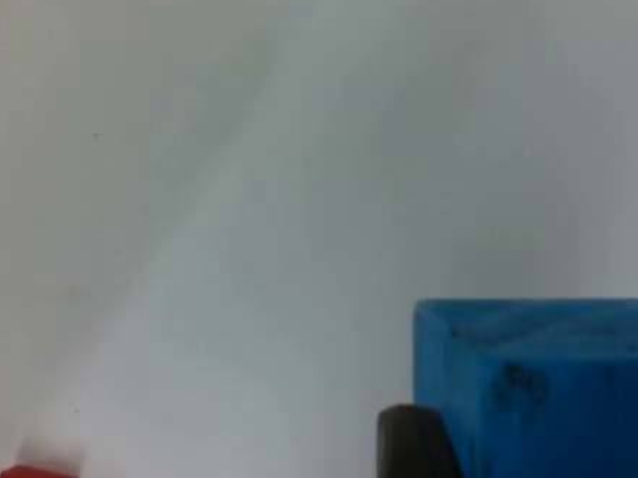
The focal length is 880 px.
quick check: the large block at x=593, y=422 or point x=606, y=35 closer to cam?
Going with the large block at x=593, y=422.
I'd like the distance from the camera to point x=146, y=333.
414 millimetres.
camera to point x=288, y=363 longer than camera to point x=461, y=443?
yes
